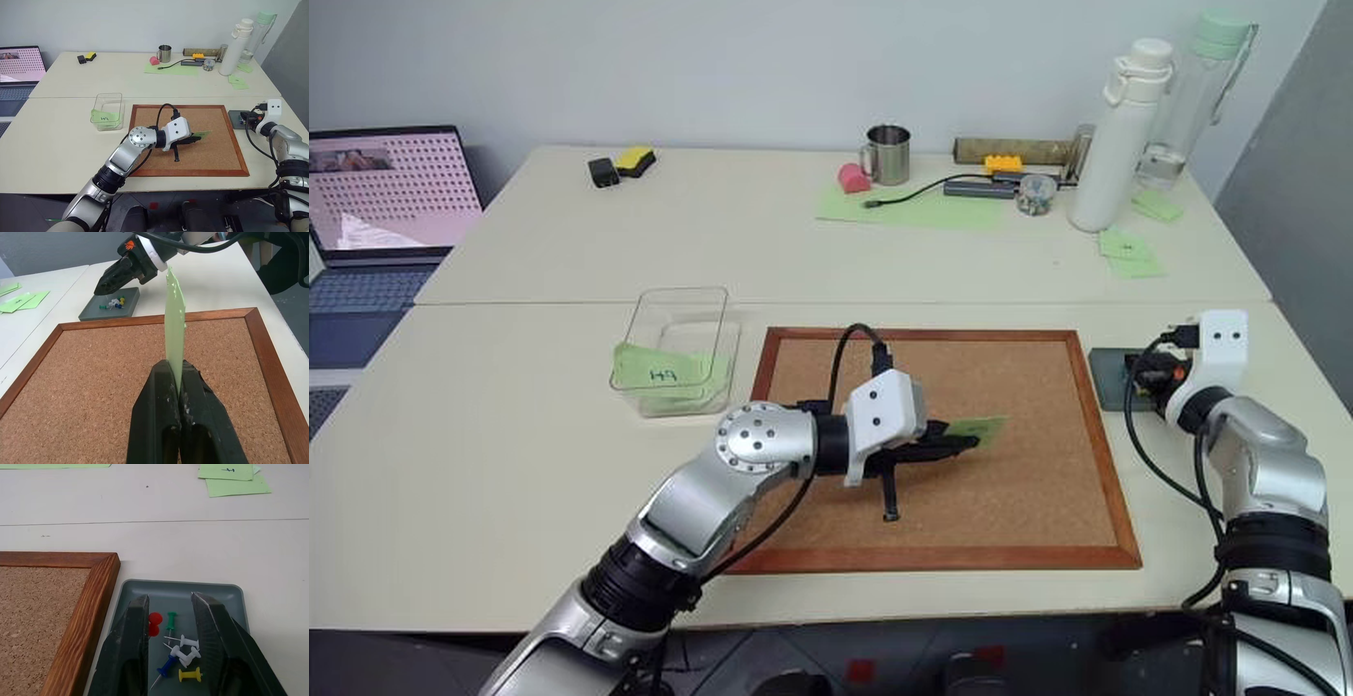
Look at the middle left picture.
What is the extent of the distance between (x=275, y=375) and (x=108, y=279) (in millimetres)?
245

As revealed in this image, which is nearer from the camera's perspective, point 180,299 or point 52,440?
point 180,299

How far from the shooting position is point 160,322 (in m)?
0.25

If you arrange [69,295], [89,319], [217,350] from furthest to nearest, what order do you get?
[69,295], [89,319], [217,350]

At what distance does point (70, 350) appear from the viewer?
10.06 inches

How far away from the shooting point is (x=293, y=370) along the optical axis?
18.0 centimetres

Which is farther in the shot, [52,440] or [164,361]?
[52,440]

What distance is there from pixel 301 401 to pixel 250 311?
0.391 ft

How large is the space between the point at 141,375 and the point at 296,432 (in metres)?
0.13

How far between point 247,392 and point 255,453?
4.9cm

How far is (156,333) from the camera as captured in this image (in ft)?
0.79

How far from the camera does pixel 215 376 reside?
0.18 metres

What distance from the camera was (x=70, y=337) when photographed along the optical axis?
0.910ft

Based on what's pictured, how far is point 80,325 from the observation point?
289 mm

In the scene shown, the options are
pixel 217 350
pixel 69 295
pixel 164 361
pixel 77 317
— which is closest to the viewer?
pixel 164 361

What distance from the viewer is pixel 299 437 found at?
0.13m

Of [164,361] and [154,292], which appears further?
[154,292]

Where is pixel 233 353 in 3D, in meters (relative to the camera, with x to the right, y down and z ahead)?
(0.082, 0.004, 0.195)

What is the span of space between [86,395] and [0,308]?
41.8 cm

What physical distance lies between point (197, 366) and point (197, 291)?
0.17 metres

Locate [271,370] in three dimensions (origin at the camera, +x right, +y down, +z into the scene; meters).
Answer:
(0.106, 0.019, 0.170)

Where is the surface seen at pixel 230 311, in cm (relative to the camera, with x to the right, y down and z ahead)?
(9.7, -4.9, 24.2)

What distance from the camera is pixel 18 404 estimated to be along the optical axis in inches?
8.10
